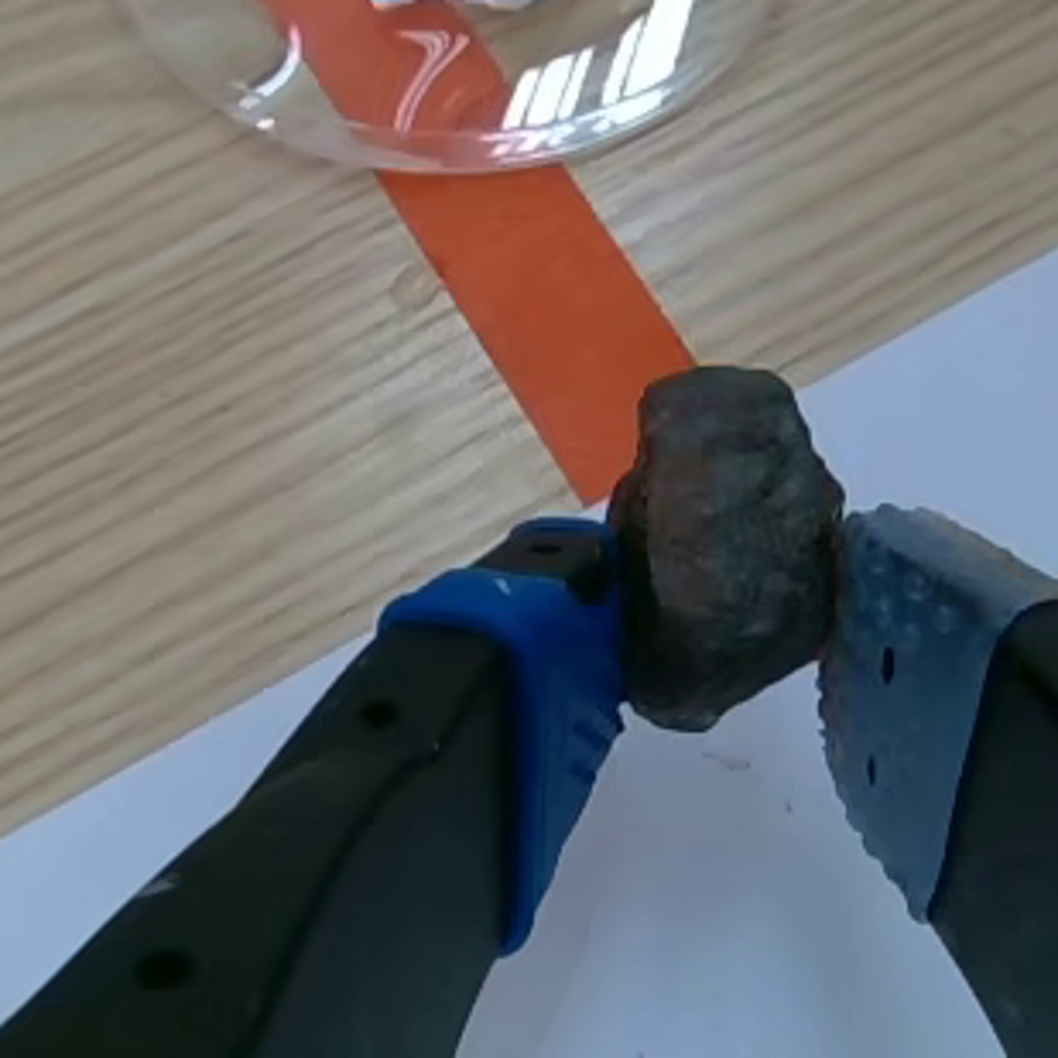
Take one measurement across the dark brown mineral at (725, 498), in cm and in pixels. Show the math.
Real size ≈ 3.5 cm
Opposite edges: (725, 368), (725, 713)
Size in pixels = 713 - 368 = 345 px
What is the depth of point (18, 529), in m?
0.143
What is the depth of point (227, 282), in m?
0.153
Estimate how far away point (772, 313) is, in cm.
15.6
